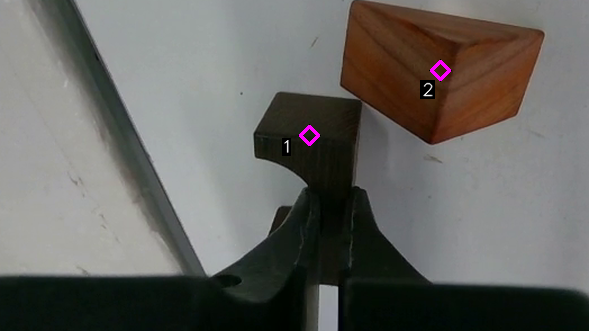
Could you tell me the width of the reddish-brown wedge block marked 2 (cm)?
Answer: 3.7
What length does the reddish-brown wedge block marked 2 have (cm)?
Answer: 5.9
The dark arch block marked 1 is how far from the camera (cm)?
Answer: 12.9
